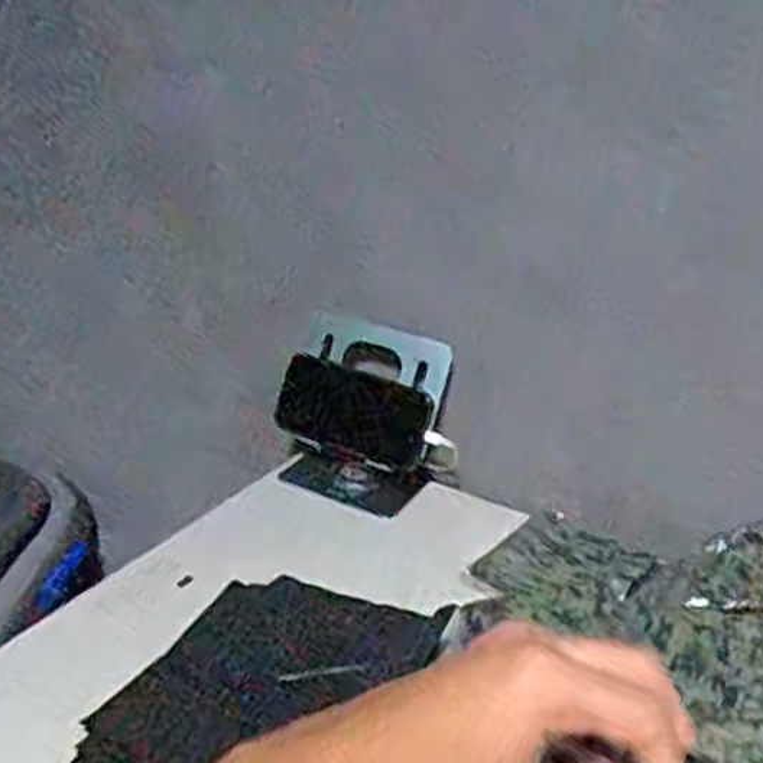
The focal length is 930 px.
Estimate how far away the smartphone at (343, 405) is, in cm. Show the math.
Opposite edges: (277, 396), (424, 442)
Real size across the line of sight ≈ 14.9 cm
Size in pixels = sqrt((424 - 277)^2 + (442 - 396)^2) = 154 px
Distance from the camera = focal length * real size / size in pixels = 930 * 14.9 / 154 = 90.0 cm
